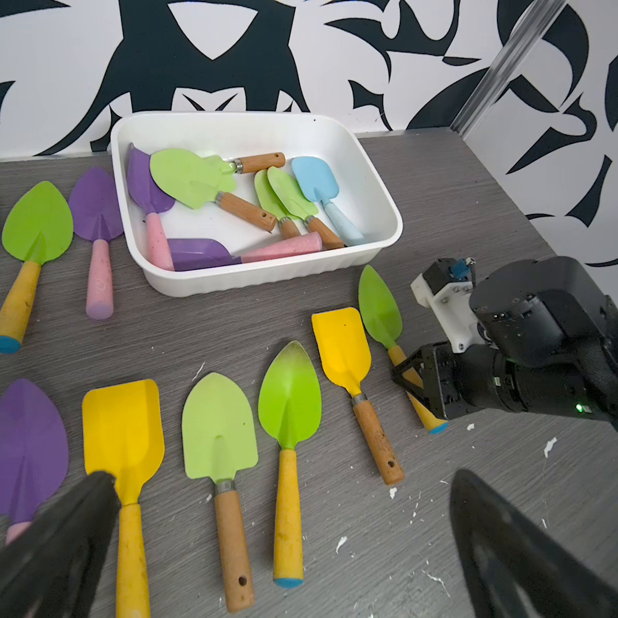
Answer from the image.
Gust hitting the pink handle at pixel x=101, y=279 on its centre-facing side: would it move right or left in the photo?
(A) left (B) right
(A) left
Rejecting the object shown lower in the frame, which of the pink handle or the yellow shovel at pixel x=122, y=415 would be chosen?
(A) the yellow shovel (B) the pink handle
(B) the pink handle
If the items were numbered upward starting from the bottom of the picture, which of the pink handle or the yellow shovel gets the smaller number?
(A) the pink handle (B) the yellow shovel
(B) the yellow shovel
